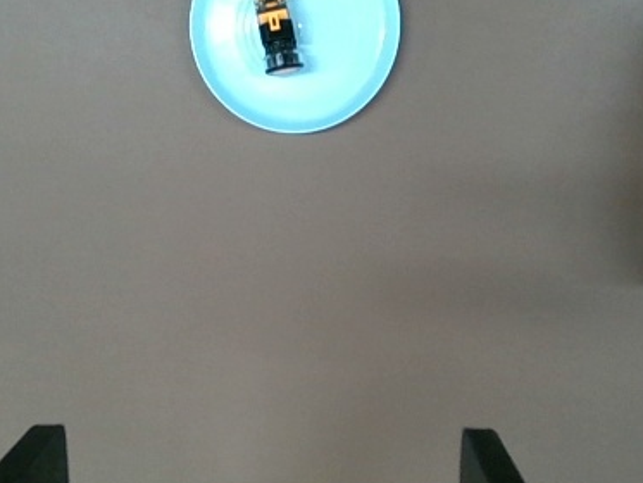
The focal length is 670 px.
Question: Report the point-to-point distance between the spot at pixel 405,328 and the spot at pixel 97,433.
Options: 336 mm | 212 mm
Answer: 336 mm

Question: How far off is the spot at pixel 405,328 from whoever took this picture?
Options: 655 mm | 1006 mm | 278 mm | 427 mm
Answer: 655 mm

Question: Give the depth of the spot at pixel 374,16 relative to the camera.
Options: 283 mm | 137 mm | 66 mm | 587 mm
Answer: 587 mm

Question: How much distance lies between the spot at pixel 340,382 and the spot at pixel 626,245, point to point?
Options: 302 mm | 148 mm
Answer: 302 mm

